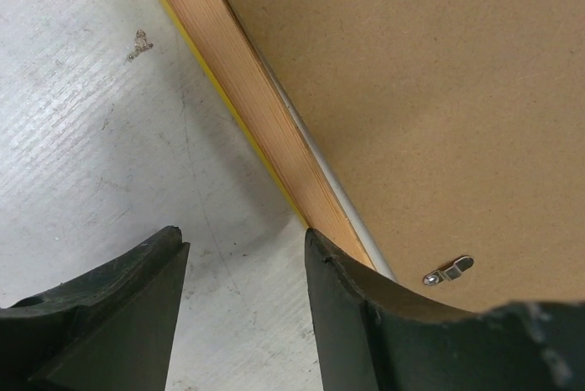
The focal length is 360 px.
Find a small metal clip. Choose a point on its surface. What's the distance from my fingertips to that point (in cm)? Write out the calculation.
Where the fingertips would meet: at (242, 235), depth ≈ 14.9 cm
Small metal clip: at (448, 272), depth ≈ 19.5 cm
Forward = object depth - fingertip depth = 19.5 - 14.9 = 4.6 cm
Right of the fingertips ≈ 11.0 cm
Down from the fingertips ≈ 2.6 cm
Total distance = sqrt(forward^2 + right^2 + down^2) = sqrt(4.6^2 + 11.0^2 + 2.6^2) = 12.2 cm
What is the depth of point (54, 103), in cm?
12.8
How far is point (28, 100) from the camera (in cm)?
12.5
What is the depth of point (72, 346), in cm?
6.1
